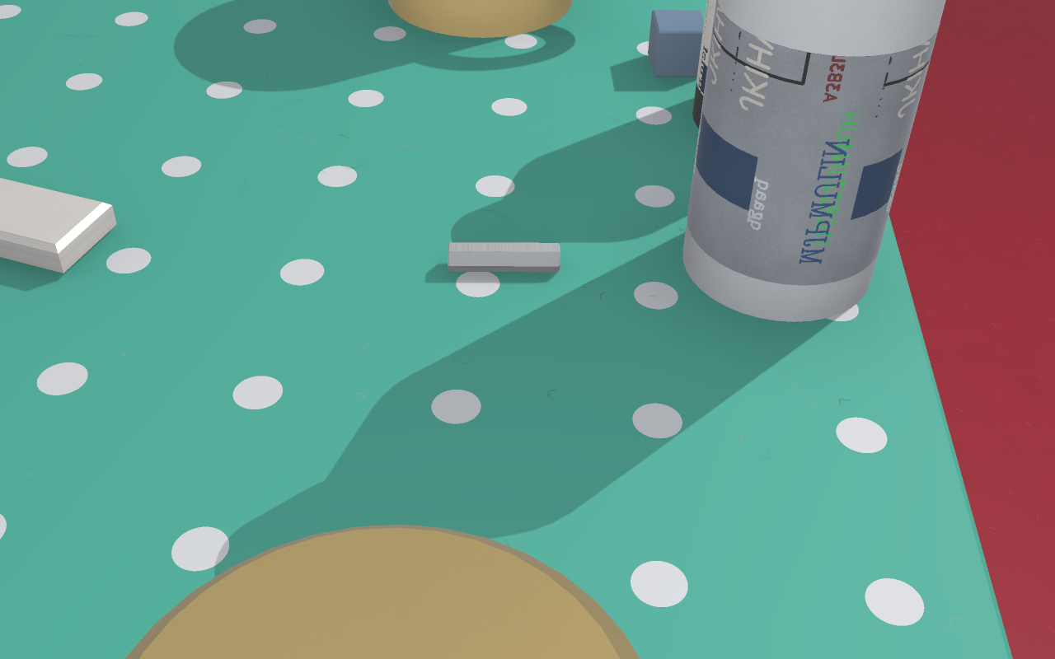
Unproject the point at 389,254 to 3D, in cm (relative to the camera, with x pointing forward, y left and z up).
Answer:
(40.3, 4.7, 2.6)

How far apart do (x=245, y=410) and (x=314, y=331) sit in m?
0.039

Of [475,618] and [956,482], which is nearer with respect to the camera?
[475,618]

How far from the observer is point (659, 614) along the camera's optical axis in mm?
292

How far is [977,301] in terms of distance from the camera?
1875 millimetres

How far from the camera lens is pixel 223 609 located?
0.518 ft

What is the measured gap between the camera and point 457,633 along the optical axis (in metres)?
0.156

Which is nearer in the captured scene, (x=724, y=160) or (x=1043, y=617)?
(x=724, y=160)

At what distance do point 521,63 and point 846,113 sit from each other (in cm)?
20.9

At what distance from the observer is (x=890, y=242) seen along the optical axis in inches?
16.36

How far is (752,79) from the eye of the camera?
0.335m

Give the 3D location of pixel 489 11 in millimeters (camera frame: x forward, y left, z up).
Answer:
(521, 17, 141)

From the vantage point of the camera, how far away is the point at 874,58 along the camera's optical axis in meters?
0.321

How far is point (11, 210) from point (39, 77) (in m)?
0.118

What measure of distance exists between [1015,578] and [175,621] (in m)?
1.476

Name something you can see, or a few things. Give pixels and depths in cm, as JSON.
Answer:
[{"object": "block", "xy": [675, 42], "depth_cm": 49.4}]

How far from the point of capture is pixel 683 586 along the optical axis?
0.980ft

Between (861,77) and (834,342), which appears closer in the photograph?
(861,77)
